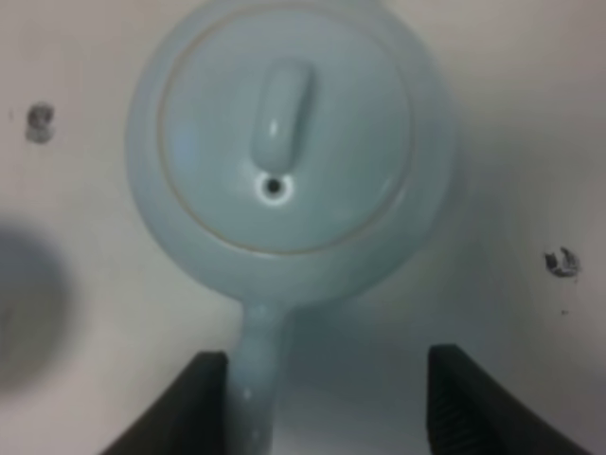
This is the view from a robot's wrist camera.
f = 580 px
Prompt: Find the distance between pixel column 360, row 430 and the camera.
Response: Roughly 17.6 cm.

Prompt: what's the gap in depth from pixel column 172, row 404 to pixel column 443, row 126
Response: Roughly 8.0 cm.

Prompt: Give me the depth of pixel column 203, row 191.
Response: Roughly 17.2 cm.

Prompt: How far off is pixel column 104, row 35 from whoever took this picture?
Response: Roughly 18.4 cm.

